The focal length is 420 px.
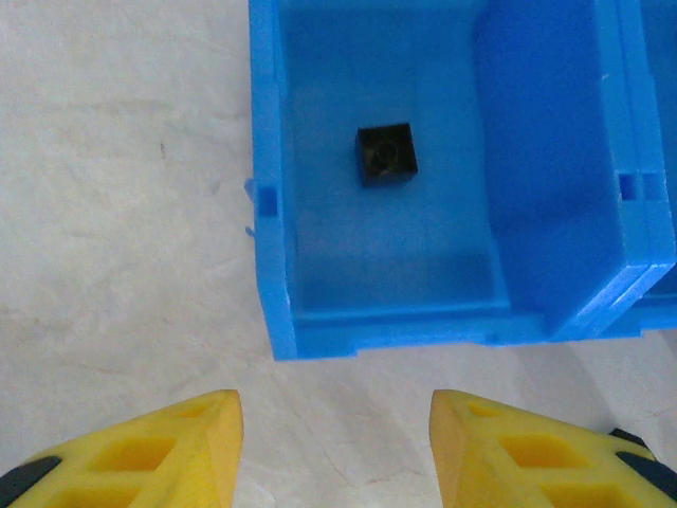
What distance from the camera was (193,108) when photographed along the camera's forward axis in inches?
10.54

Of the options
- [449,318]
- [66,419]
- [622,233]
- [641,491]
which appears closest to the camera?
[641,491]

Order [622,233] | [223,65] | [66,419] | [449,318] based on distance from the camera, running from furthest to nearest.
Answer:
[223,65], [66,419], [449,318], [622,233]

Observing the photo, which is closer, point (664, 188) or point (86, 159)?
point (664, 188)

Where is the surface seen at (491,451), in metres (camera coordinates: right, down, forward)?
(0.025, 0.030, 0.064)

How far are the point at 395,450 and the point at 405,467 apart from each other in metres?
0.012

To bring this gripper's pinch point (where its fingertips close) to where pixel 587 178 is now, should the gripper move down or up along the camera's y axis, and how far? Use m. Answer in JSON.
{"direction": "up", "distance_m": 0.069}

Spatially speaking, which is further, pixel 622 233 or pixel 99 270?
pixel 99 270

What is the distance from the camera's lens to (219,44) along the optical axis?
27.3 centimetres

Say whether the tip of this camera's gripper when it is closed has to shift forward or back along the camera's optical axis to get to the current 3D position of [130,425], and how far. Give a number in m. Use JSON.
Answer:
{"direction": "back", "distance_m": 0.020}

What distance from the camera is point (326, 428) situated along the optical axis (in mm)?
254

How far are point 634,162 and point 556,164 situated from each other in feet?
0.126

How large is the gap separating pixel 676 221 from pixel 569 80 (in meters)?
0.160

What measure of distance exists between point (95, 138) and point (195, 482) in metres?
0.261

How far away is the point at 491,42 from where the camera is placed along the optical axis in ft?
0.851

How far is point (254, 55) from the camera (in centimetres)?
16.8

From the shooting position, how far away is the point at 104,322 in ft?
0.823

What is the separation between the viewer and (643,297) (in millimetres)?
239

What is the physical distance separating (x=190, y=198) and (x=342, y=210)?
96 mm

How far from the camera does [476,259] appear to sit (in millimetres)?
265

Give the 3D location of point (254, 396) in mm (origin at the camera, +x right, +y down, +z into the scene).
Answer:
(-48, 86, 253)

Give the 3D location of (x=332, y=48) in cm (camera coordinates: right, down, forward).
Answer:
(0.0, -13.9, 27.7)

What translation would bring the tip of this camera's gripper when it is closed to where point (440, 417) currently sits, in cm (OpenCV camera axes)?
(2.2, -0.2, -0.7)

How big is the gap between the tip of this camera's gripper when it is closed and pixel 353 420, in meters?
0.176

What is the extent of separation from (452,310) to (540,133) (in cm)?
11.0

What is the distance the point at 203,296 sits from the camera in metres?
0.256
